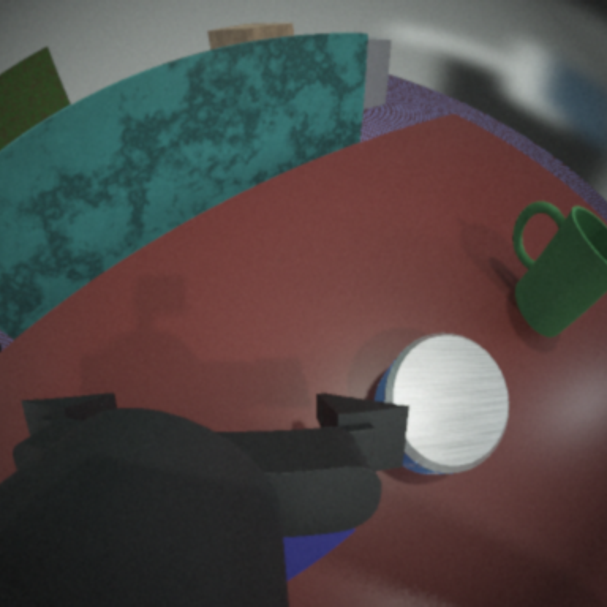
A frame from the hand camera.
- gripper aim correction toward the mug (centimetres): right: 24.5, up: 7.9
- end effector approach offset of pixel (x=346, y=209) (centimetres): 13.6
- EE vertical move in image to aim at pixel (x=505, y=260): up
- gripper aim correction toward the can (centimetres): right: 12.7, down: 0.2
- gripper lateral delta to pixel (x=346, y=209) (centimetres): right: 10.7
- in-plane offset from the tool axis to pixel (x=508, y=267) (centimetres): right: 26.2, up: 8.4
